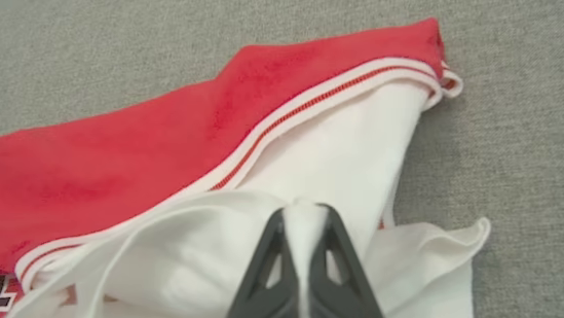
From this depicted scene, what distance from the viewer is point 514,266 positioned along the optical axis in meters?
0.150

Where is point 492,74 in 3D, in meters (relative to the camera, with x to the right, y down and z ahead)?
(0.078, -0.031, 0.187)

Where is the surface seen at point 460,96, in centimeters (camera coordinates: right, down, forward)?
(6.6, -2.3, 18.7)

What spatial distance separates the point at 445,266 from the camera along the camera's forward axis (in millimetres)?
136

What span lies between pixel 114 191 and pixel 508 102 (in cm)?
15.3

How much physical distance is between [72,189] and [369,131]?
12.9 cm

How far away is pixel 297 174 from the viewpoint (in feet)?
0.496

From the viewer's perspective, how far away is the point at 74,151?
220 millimetres

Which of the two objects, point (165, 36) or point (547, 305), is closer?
point (547, 305)

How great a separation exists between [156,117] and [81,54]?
101mm

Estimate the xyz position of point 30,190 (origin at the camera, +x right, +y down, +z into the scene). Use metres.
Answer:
(-0.109, 0.014, 0.218)

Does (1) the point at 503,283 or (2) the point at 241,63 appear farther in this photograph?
(2) the point at 241,63

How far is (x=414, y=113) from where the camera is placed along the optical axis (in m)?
0.155

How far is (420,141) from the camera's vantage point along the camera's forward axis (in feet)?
0.599

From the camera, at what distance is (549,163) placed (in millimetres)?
162

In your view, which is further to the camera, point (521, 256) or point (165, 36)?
point (165, 36)

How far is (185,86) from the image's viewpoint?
225 millimetres

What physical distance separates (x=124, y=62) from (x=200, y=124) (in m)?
0.089

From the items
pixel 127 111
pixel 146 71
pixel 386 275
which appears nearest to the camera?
pixel 386 275

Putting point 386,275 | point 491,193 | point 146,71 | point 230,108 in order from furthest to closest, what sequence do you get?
point 146,71
point 230,108
point 491,193
point 386,275

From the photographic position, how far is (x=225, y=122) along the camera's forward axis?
0.199 meters

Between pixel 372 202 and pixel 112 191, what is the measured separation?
116 millimetres

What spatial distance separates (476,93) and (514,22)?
0.119 ft
